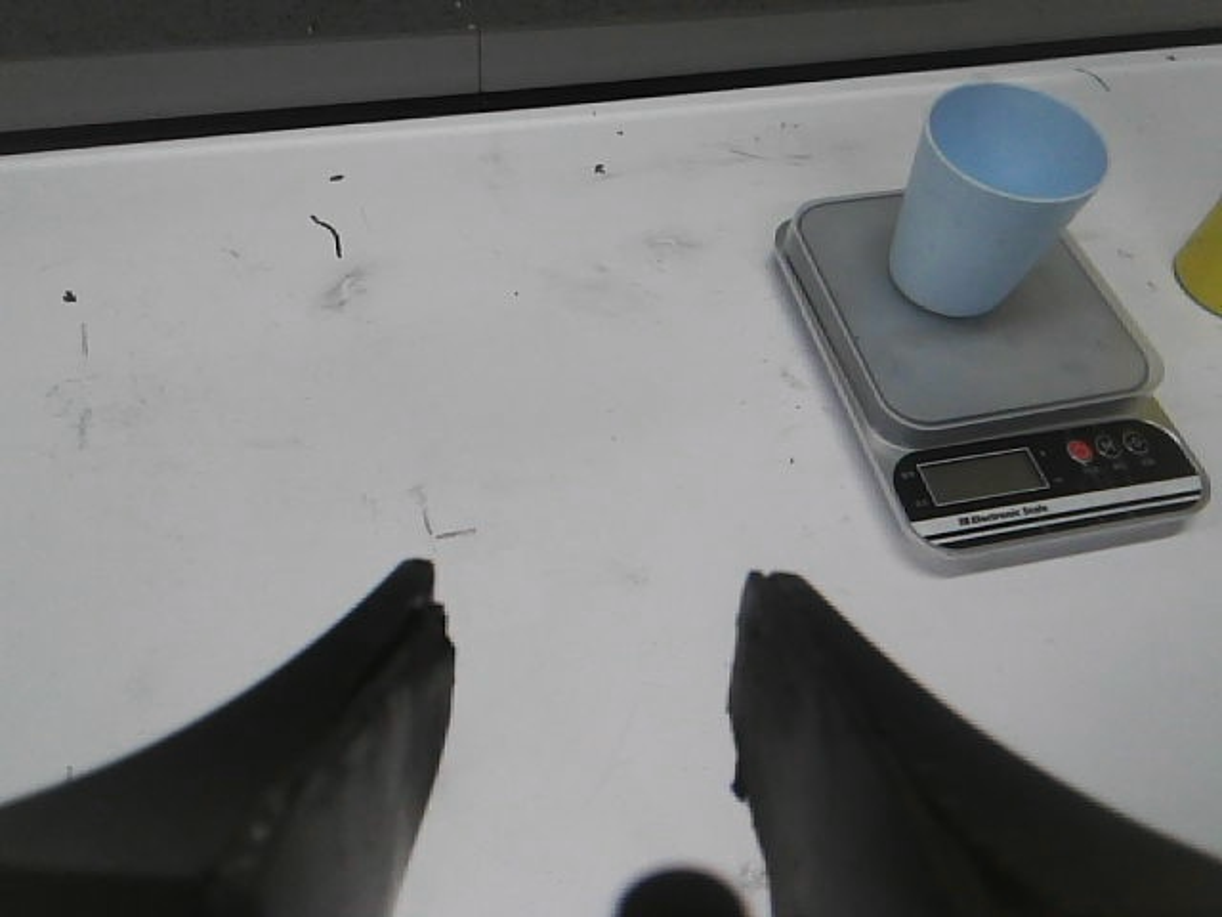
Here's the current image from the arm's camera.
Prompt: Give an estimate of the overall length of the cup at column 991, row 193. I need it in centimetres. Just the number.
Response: 9.9

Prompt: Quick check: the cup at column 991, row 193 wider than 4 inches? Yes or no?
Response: No

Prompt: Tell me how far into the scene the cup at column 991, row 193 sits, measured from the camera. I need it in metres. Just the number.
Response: 0.368

